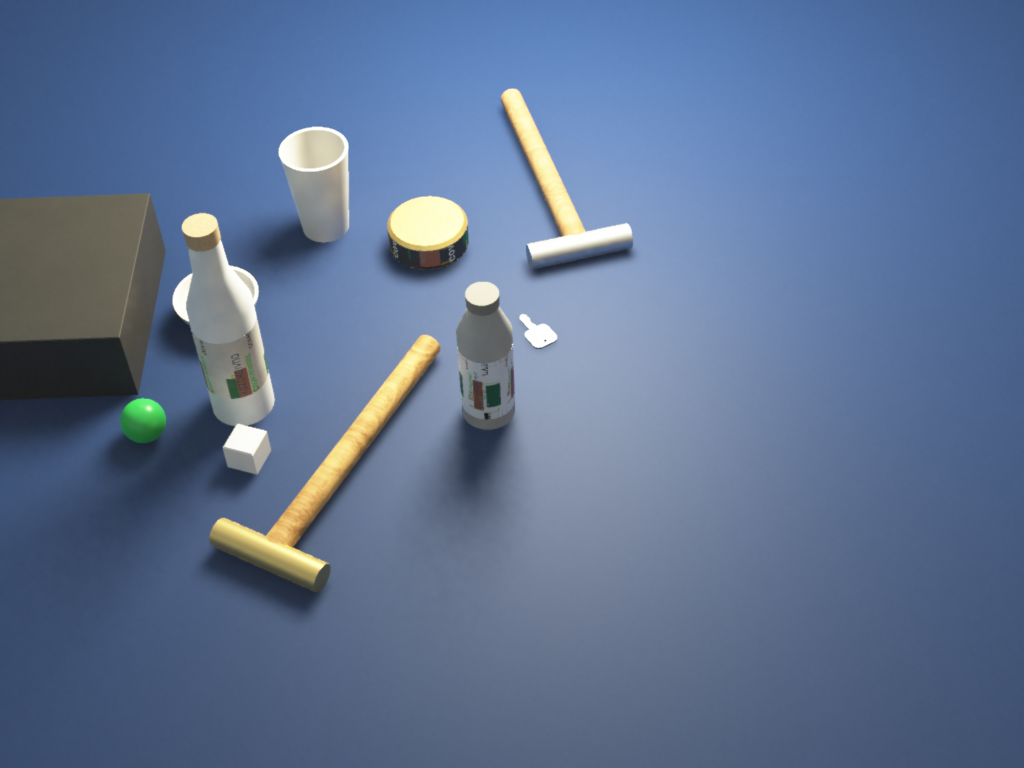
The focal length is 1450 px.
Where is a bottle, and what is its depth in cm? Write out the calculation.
Position in the image: (225, 329)
Opposite edges: (191, 327), (254, 311)
Span in pixels = √((254 - 191)² + (327 - 311)²) = 65 px
True span ≈ 5.8 cm
Distance = focal length · true span / span in pixels = 1450 · 5.8 / 65 = 129.4 cm
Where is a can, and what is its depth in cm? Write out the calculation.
Position in the image: (428, 233)
Opposite edges: (388, 233), (467, 233)
Span in pixels = 467 - 388 = 79 px
True span ≈ 8.3 cm
Distance = focal length · true span / span in pixels = 1450 · 8.3 / 79 = 152.3 cm
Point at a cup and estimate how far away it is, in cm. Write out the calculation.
Position in the image: (320, 185)
Opposite edges: (313, 128), (315, 240)
Span in pixels = √((315 - 313)² + (240 - 128)²) = 112 px
True span ≈ 11.9 cm
Distance = focal length · true span / span in pixels = 1450 · 11.9 / 112 = 154.1 cm
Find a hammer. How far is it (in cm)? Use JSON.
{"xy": [323, 483], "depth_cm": 131.2}
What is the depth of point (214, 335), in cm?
129.9
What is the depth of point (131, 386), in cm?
141.2
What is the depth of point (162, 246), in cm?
154.5
